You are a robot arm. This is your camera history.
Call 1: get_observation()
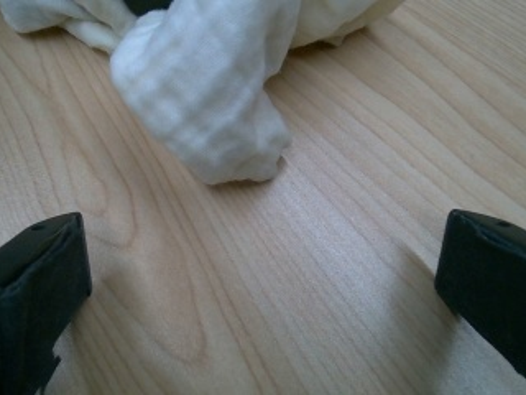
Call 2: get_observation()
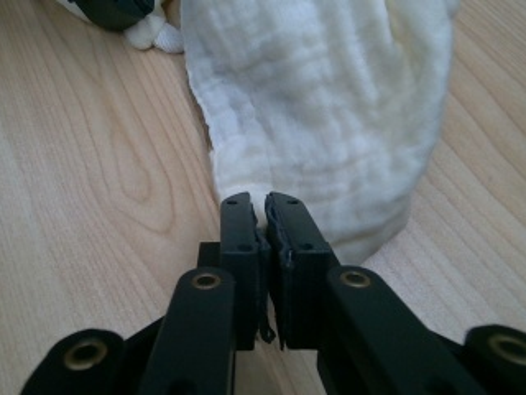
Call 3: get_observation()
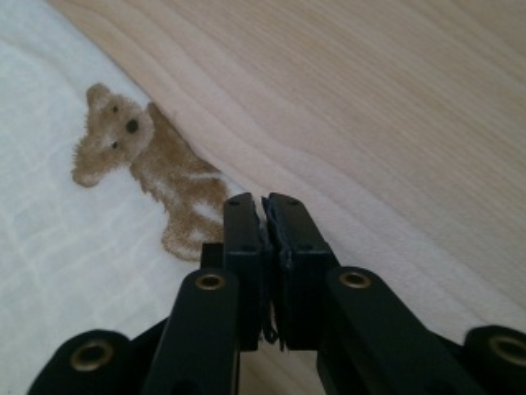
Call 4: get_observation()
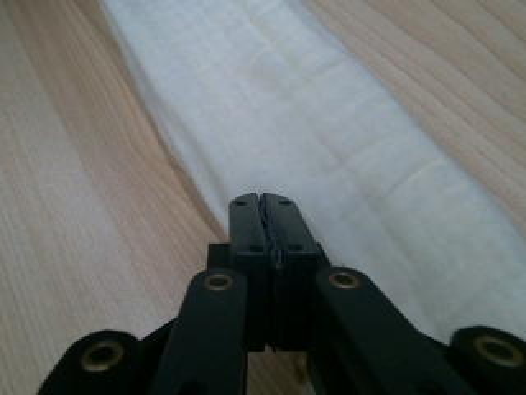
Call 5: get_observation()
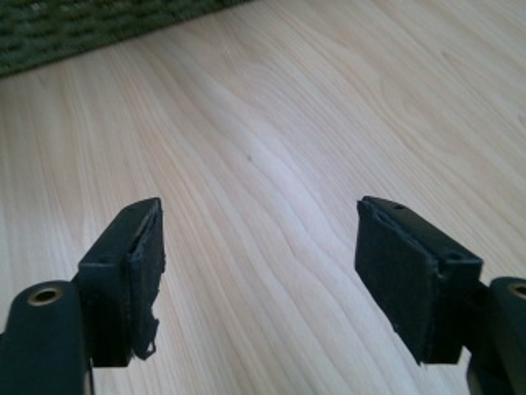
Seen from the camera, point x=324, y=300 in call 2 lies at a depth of 0.069 meters.
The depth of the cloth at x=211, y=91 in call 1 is 0.081 meters.
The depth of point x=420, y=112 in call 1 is 0.128 meters.
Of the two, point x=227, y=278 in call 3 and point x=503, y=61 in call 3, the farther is point x=503, y=61 in call 3.
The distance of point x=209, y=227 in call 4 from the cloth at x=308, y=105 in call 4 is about 0.051 meters.
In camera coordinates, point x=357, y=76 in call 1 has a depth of 0.134 meters.
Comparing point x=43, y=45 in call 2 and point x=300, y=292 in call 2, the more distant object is point x=43, y=45 in call 2.
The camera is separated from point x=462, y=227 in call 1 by 0.080 meters.
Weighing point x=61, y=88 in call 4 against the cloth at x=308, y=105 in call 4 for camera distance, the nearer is the cloth at x=308, y=105 in call 4.
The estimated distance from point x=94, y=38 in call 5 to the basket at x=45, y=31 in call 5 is 0.036 meters.
